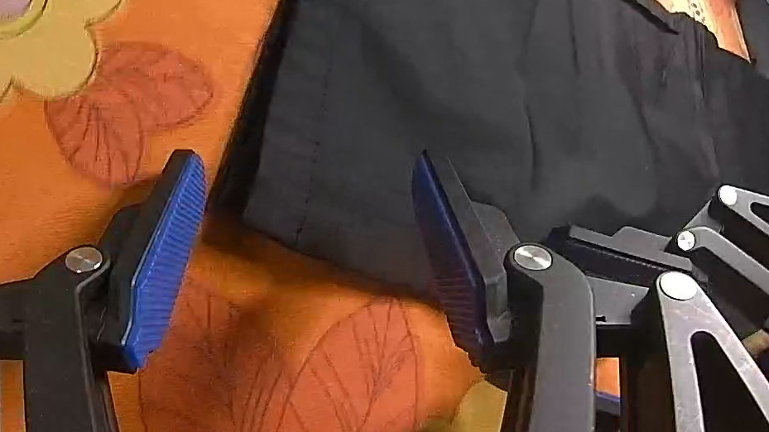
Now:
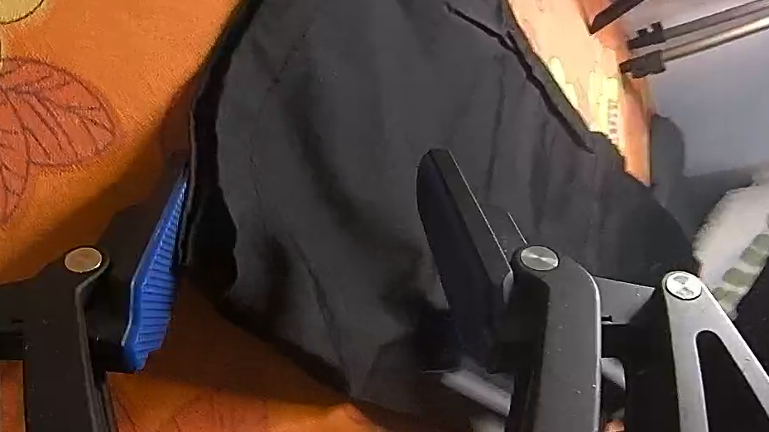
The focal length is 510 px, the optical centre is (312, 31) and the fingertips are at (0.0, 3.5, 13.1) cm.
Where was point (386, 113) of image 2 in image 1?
[457, 24]
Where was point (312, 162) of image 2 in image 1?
[398, 79]
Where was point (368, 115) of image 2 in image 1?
[439, 28]
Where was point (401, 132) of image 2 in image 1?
[474, 40]
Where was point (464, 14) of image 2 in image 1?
out of view
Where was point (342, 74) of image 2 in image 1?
out of view
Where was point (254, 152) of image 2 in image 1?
[327, 88]
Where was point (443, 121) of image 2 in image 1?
[513, 24]
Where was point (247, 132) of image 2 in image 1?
[321, 69]
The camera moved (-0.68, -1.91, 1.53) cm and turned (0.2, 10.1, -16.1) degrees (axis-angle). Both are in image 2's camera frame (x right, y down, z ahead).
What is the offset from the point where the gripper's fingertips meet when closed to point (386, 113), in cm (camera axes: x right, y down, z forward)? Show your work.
In image 1: (457, 24)
Lens distortion: small
Corrected for the turn = (457, 24) rotated by (-0.2, -10.1, 16.1) degrees = (361, 53)
Shift in y = 53 - 113 = -60 px
Pixels from centre = 53 - 31 = 22 px
Depth = (focal length × move down - pixels from centre × move ahead) / shift = (510 × (-1.91) - 22 × 1.53) / (-60) = (-974.1 - 33.66) / (-60) = -1007.76 / (-60) = 16.8 cm
Right of the camera = (x - centre x) × depth / focal length = (386 - 312) × 16.8 / 510 = 2.4 cm
Down from the camera = (y - centre y) × depth / focal length = (113 - 31) × 16.8 / 510 = 2.7 cm
From the fingertips = (right, down, depth) - fingertips = (2.4, 2.7, 16.8) - (0.0, 3.5, 13.1) = (2.4, -0.8, 3.7) cm
If I closed now, would that point be between the fingertips? no
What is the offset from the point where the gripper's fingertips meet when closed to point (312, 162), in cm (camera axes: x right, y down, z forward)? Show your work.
In image 1: (398, 79)
Lens distortion: small
Corrected for the turn = (398, 79) rotated by (-0.2, -10.1, 16.1) degrees = (292, 89)
Shift in y = 89 - 162 = -73 px
Pixels from centre = 89 - 31 = 58 px
Depth = (focal length × move down - pixels from centre × move ahead) / shift = (510 × (-1.91) - 58 × 1.53) / (-73) = (-974.1 - 88.74) / (-73) = -1062.84 / (-73) = 14.6 cm
Right of the camera = (x - centre x) × depth / focal length = (312 - 312) × 14.6 / 510 = 0.0 cm
Down from the camera = (y - centre y) × depth / focal length = (162 - 31) × 14.6 / 510 = 3.8 cm
From the fingertips = (right, down, depth) - fingertips = (0.0, 3.8, 14.6) - (0.0, 3.5, 13.1) = (0.0, 0.3, 1.5) cm
If I closed now, would that point be between the fingertips? maybe
